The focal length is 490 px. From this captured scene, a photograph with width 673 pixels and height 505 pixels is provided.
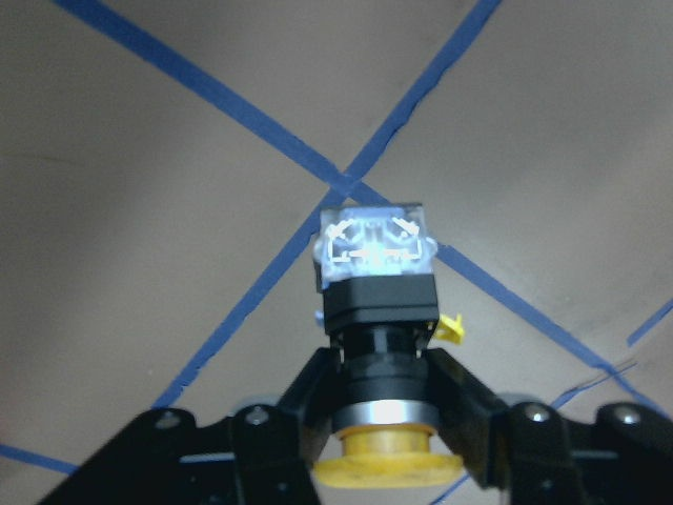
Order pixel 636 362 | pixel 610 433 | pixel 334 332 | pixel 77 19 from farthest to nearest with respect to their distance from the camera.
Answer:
1. pixel 636 362
2. pixel 77 19
3. pixel 334 332
4. pixel 610 433

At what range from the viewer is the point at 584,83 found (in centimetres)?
24.4

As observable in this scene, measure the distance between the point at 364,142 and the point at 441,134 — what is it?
0.039 metres

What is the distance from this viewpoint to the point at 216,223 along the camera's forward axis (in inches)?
9.45

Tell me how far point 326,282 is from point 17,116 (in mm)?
153

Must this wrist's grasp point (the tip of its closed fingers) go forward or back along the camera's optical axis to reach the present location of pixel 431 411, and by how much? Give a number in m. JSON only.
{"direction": "back", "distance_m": 0.031}

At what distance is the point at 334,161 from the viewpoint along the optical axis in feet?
0.776

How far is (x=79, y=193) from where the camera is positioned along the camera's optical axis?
0.220 metres

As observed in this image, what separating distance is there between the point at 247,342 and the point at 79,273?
0.308 ft

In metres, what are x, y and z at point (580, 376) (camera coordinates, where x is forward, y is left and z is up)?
(0.355, -0.171, -0.091)

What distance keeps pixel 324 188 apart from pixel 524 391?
0.219 metres

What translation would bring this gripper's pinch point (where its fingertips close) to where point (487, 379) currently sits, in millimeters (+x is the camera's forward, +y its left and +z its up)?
(177, -86, -49)

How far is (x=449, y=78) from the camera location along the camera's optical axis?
0.229 m

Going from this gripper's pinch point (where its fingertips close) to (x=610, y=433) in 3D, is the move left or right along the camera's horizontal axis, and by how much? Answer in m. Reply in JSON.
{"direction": "right", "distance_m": 0.043}

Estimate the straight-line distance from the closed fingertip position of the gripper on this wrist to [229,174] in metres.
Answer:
0.121

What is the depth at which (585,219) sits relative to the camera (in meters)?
0.286

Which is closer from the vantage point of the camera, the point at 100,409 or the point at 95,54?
the point at 95,54

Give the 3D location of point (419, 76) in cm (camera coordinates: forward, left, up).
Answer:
(22.5, -3.4, 8.0)

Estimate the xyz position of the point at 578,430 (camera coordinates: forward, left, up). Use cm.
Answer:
(10.3, -4.9, -3.8)

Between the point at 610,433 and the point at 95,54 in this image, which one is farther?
the point at 95,54

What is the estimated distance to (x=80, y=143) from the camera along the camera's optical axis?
8.26 inches

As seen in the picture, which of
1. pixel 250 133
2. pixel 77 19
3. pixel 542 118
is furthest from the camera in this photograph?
pixel 542 118

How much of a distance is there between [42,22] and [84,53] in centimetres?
1.7

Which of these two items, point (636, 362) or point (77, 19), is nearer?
point (77, 19)

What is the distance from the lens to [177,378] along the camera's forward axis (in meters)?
0.282

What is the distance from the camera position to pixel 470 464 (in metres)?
0.117

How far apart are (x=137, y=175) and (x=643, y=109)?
256 millimetres
